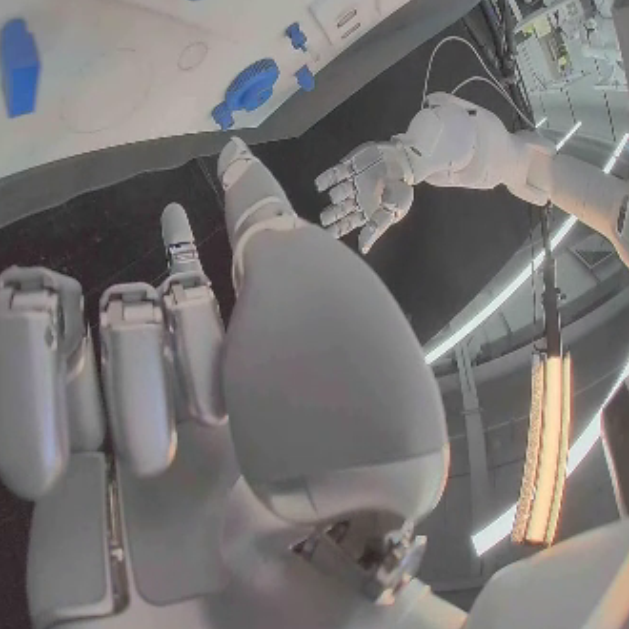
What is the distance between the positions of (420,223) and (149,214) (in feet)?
3.724

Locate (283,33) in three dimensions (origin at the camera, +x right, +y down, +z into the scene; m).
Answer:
(-0.016, -0.193, 0.167)

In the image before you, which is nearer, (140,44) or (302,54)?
(140,44)

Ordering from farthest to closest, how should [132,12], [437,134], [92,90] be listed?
[437,134], [92,90], [132,12]

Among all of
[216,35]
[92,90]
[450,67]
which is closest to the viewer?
[92,90]

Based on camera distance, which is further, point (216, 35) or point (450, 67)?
point (450, 67)

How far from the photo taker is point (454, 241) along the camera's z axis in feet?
4.008

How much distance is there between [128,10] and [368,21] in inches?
11.03

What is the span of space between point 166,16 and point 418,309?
1450 millimetres

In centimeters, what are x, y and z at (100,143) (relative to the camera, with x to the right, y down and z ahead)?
(-15.8, -10.0, 12.7)

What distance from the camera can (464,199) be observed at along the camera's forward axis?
1123 millimetres

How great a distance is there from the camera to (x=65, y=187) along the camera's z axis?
0.137 meters

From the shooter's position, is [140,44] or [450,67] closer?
[140,44]

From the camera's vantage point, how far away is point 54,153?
9.3 centimetres

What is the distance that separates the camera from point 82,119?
92 mm

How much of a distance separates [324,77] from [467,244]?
1.187 m

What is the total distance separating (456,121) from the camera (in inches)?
11.34

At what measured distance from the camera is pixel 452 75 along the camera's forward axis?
0.596 metres

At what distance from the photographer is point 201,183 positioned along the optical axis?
75.2 cm

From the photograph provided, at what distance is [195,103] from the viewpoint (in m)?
0.182

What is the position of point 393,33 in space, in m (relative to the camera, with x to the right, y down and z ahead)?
(0.162, -0.364, 0.326)

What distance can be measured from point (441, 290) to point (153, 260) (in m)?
1.363

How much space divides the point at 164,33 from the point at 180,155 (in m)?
0.207
